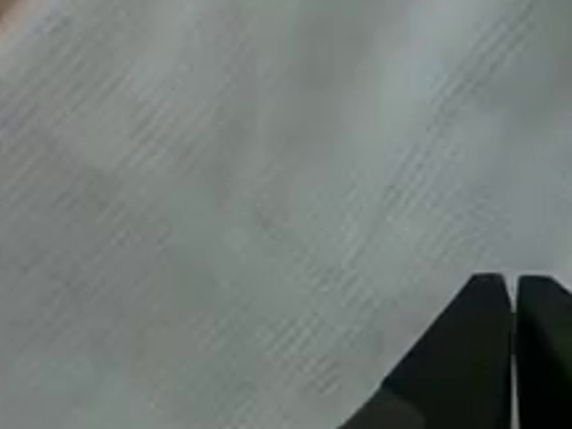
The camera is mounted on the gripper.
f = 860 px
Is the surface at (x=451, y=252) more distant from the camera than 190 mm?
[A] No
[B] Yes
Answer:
[A] No
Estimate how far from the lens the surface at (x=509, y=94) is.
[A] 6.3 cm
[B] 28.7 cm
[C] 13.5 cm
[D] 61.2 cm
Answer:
[C] 13.5 cm
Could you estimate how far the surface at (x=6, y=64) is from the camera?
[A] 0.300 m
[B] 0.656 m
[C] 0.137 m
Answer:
[C] 0.137 m
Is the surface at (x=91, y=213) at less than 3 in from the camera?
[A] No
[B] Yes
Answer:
[A] No
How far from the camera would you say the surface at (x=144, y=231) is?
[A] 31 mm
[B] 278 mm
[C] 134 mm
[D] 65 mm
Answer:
[C] 134 mm
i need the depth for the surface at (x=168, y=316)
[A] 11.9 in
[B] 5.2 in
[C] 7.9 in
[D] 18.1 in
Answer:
[B] 5.2 in
